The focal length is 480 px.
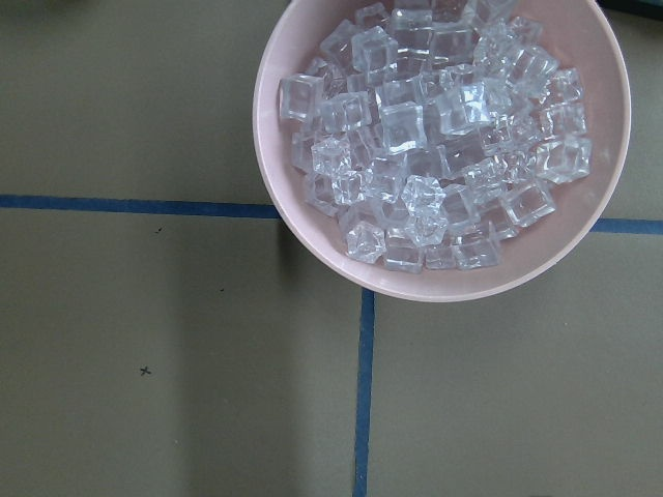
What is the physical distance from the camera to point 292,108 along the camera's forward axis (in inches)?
11.12

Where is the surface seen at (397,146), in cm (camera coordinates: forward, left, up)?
(28.7, -3.9, 6.0)

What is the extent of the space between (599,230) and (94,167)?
1.244 ft

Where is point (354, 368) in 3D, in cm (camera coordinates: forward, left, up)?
(36.0, -1.7, -9.1)

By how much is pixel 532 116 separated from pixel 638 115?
120 mm

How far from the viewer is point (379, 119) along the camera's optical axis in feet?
0.959

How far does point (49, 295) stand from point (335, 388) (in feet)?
0.753

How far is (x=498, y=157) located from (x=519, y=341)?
14.5 cm

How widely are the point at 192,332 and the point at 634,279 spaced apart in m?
0.332

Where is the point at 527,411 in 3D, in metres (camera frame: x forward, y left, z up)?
(0.357, -0.146, -0.123)

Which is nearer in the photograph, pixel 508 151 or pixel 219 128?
pixel 508 151

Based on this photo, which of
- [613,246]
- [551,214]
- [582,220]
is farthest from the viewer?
[613,246]

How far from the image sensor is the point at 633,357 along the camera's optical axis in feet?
1.161

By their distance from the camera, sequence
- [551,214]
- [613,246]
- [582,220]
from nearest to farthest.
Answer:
[582,220] < [551,214] < [613,246]

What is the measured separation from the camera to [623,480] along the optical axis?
0.357 meters

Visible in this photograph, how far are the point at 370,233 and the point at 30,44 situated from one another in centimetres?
29.7

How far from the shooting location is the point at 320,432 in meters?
0.362

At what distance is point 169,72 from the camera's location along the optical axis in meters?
0.358

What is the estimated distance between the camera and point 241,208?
359 mm

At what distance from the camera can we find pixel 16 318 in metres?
0.367

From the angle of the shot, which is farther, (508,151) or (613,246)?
(613,246)

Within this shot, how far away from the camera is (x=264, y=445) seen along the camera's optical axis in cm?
36.4

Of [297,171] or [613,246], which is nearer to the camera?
[297,171]
